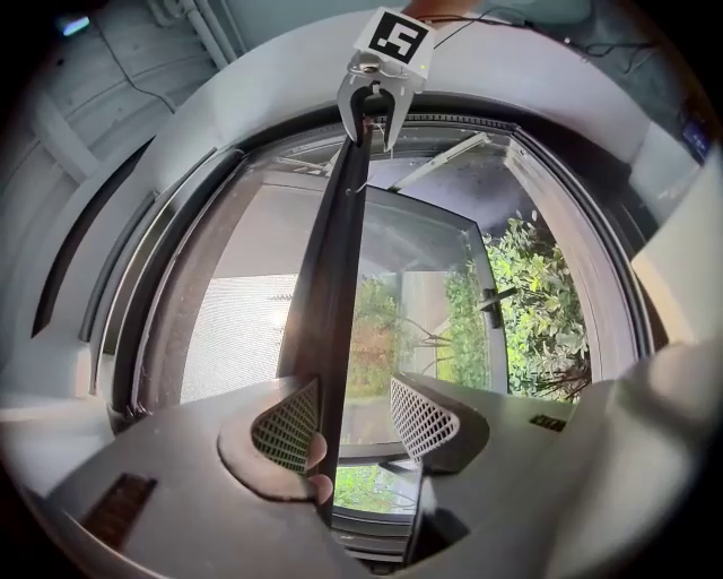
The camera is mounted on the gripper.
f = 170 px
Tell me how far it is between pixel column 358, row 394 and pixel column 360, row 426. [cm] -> My estimate is 6.5 centimetres.
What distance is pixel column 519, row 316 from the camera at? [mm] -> Looks like 453 millimetres.
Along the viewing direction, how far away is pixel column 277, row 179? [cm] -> Pixel column 277, row 179 sits about 45.2 centimetres away.
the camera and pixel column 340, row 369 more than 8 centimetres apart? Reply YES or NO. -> YES
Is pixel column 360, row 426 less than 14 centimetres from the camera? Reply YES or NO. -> NO
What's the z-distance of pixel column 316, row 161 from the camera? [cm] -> It's roughly 42.8 centimetres from the lens.
